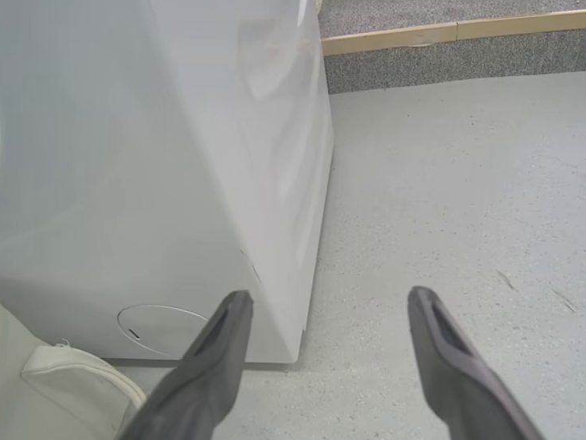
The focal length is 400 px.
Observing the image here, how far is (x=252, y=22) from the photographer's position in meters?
0.305

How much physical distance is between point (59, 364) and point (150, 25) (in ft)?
0.752

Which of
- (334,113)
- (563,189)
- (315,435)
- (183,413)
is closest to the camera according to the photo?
(183,413)

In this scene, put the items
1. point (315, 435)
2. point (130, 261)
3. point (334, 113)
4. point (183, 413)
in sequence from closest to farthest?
point (183, 413), point (130, 261), point (315, 435), point (334, 113)

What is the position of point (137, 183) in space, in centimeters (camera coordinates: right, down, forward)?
(-9.2, -2.1, 24.6)

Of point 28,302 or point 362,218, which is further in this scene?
point 362,218

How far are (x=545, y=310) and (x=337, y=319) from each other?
23.5 centimetres

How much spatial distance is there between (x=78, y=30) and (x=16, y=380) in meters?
0.233

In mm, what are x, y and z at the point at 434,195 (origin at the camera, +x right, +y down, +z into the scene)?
(212, -38, 587)

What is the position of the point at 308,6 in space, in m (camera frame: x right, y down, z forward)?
(0.020, -0.276, 0.528)

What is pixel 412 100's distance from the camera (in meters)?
0.800

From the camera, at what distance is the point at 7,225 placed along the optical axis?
11.66 inches

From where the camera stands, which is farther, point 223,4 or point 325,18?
point 325,18

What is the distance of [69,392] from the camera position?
33.1 cm

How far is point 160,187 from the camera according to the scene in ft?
0.805

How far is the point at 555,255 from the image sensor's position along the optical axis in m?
0.463

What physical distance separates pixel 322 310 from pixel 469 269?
19.0 centimetres

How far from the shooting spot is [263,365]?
433 millimetres

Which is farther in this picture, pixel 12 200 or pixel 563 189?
pixel 563 189

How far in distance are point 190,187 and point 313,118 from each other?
317 mm

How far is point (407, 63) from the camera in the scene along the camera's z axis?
0.811 m

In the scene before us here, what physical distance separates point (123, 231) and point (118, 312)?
12.0 cm

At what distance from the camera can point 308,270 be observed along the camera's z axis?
46.3 cm
